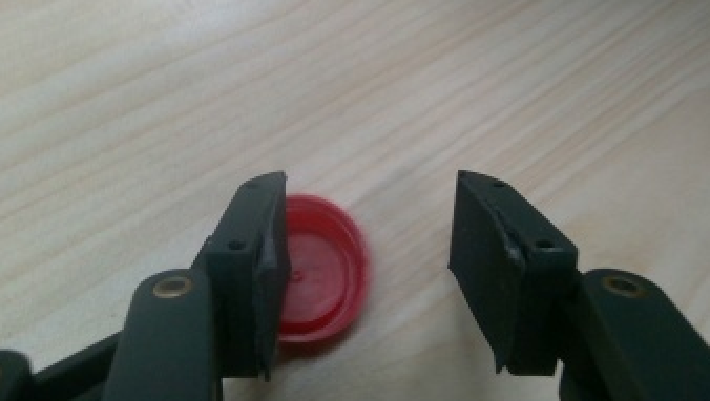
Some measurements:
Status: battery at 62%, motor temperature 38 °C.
- Estimate how far from the lens the red bottle cap at 330,271 is. Give it in mm.
- 93 mm, roughly.
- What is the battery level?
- The battery is at 62%.
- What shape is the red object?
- Round, like a shallow disc
- Compare the depth of the spot at pixel 301,64 and the spot at pixel 547,370. Which is farther?
- The spot at pixel 301,64 is the more distant one.
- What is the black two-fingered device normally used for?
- Gripping and picking up objects
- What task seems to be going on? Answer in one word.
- Grasping
